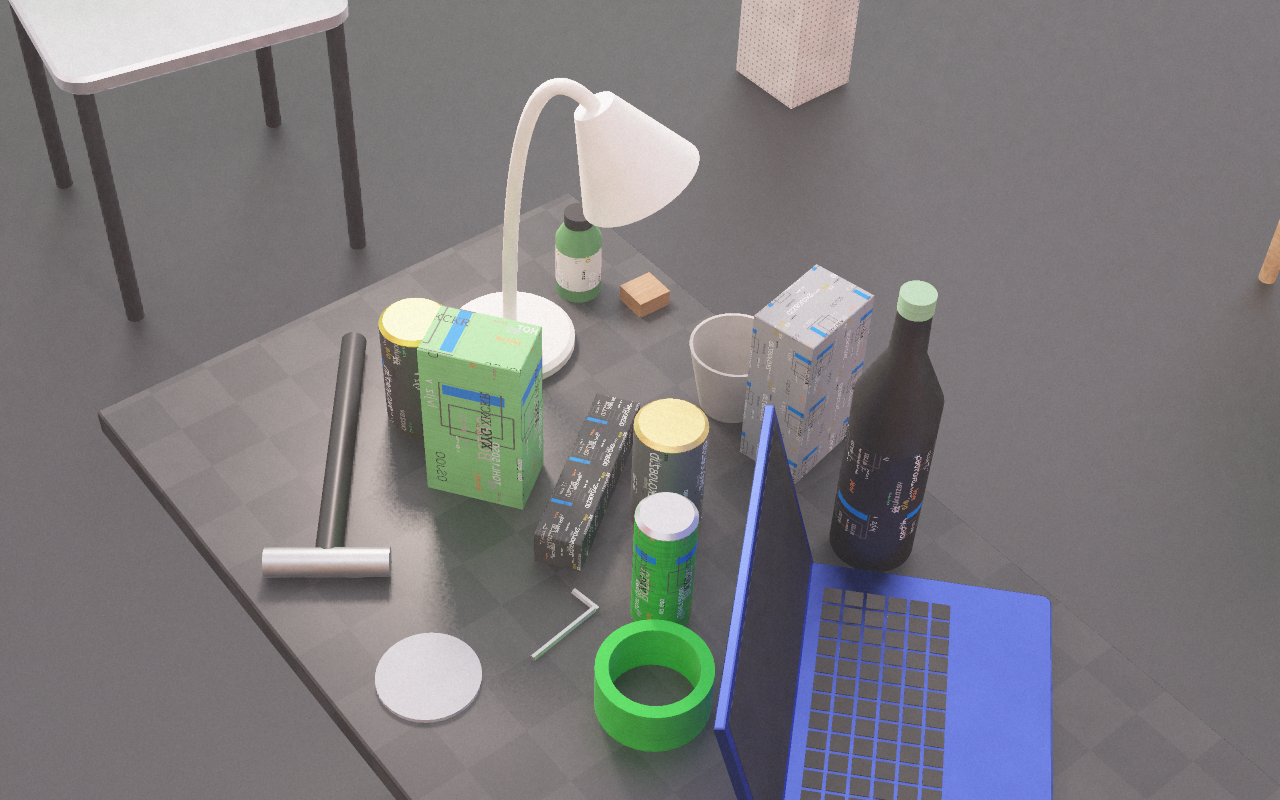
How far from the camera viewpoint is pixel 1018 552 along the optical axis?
2.470 metres

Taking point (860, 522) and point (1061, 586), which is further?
point (1061, 586)

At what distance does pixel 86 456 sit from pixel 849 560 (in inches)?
55.16

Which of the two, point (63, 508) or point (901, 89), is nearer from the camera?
point (63, 508)

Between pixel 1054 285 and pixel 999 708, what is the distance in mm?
1552

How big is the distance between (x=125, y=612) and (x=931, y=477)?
3.801 feet

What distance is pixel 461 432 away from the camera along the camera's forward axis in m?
1.548

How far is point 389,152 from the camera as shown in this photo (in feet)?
10.097

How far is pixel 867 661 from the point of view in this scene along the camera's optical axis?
4.841ft

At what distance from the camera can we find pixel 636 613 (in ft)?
4.902

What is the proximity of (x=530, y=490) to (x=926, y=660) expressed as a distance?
39.5 centimetres

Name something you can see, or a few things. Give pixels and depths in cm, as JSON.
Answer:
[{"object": "hammer", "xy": [335, 491], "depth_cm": 157.4}]

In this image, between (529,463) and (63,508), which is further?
(63,508)

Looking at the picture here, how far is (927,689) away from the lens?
145.7 centimetres

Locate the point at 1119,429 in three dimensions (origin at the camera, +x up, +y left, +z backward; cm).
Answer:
(-4.5, -73.1, -264.9)

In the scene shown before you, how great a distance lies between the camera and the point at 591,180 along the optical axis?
5.074 feet

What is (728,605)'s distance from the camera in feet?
5.015

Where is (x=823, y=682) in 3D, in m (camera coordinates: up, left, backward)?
(-0.237, -0.154, -1.458)
